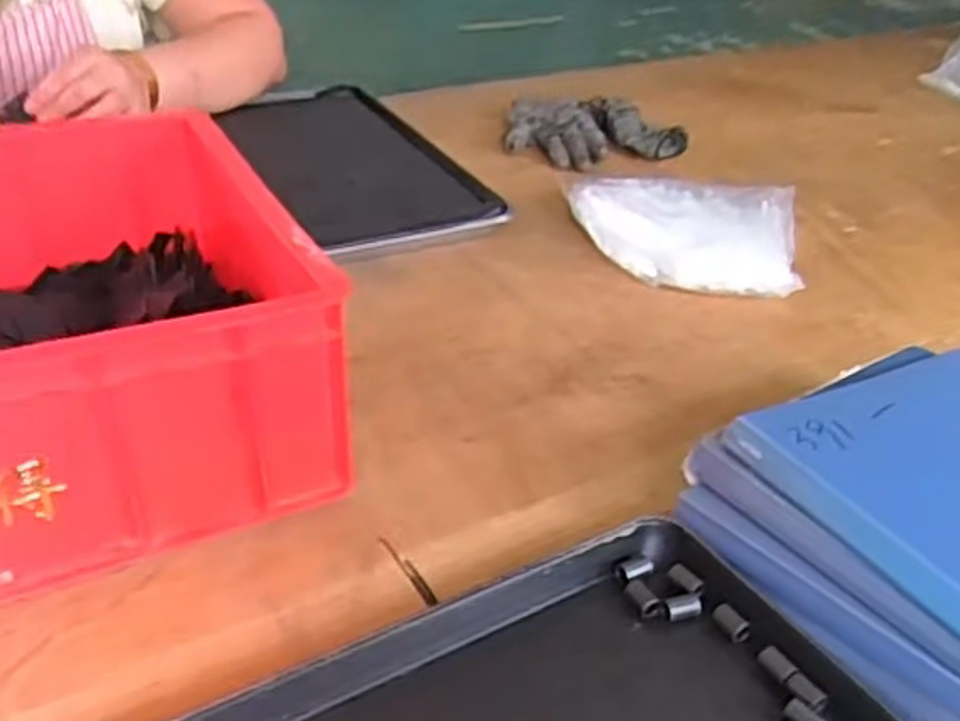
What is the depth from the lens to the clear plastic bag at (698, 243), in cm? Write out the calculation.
Opposite edges: (571, 215), (795, 230)
Actual size across the view ≈ 21.5 cm
Apparent size = √((795 − 571)² + (230 − 215)²) = 225 px
Focal length ≈ 970 px
Depth = focal length × actual size ÷ apparent size = 970 × 21.5 ÷ 225 = 92.7 cm
